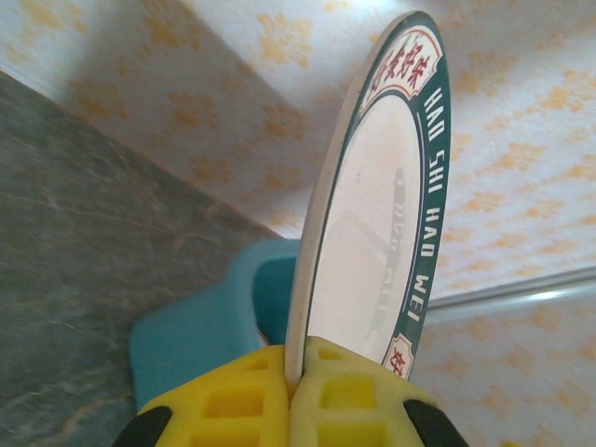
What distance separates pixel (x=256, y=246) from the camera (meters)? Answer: About 0.260 meters
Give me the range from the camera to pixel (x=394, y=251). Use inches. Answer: About 7.8 inches
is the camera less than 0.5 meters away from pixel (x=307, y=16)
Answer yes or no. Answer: Yes
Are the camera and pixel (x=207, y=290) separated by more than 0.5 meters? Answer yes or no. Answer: No
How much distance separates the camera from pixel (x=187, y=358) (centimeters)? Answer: About 27.5 centimeters
